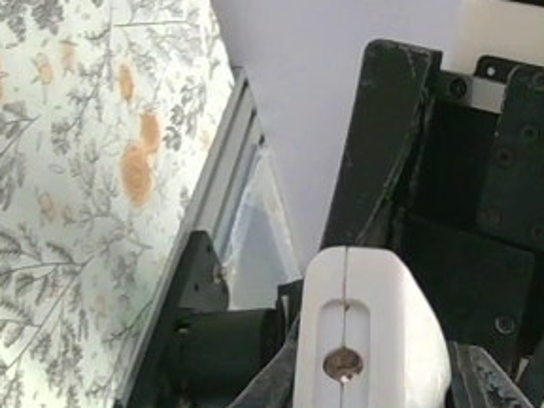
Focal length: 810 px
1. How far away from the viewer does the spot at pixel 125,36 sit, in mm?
531
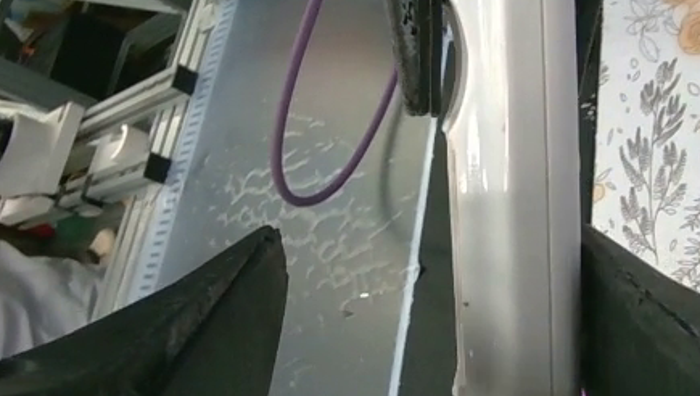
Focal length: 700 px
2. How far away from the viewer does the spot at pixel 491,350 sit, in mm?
118
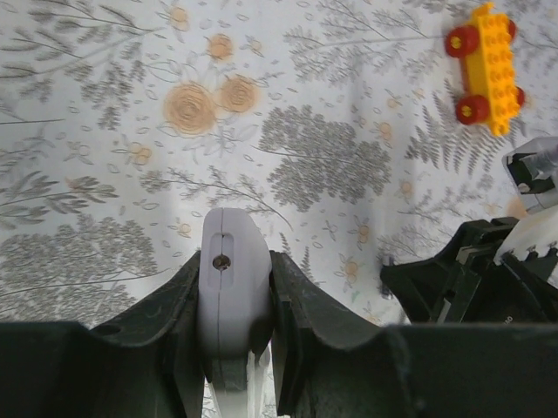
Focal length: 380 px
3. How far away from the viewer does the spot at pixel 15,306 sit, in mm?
251
